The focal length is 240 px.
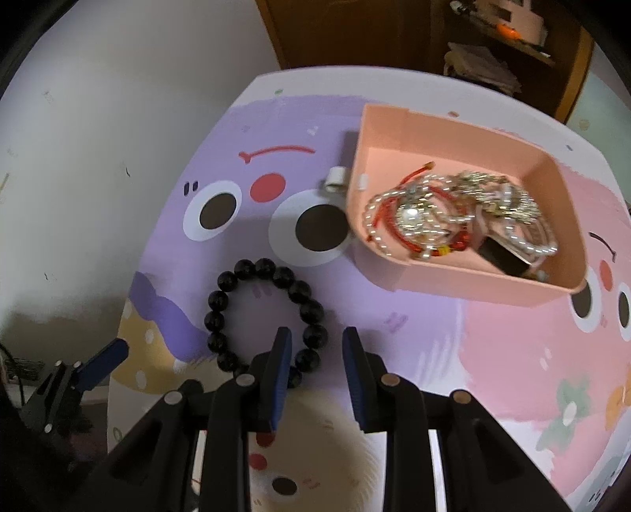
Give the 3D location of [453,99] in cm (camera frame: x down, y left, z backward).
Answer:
(-21.5, -17.3, -20.8)

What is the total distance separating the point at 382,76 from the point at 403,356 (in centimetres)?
33.8

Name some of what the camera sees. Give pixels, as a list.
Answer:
- black bead bracelet [252, 315]

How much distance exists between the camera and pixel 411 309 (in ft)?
0.475

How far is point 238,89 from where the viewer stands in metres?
0.829

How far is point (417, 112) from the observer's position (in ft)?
0.468

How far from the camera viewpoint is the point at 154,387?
0.157 meters

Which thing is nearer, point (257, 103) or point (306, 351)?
point (306, 351)

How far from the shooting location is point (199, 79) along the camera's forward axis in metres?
0.611

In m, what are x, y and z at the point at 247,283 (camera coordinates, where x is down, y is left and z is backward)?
(0.009, 0.051, -0.172)

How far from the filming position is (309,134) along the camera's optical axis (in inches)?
8.52

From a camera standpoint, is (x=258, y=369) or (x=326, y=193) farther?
(x=326, y=193)

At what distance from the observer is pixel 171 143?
0.627 metres

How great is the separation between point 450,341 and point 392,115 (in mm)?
169

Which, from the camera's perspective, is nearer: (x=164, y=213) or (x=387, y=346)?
(x=387, y=346)

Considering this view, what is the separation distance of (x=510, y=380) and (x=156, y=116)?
0.949 metres

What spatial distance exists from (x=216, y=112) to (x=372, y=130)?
0.924 meters

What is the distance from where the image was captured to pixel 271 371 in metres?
0.085
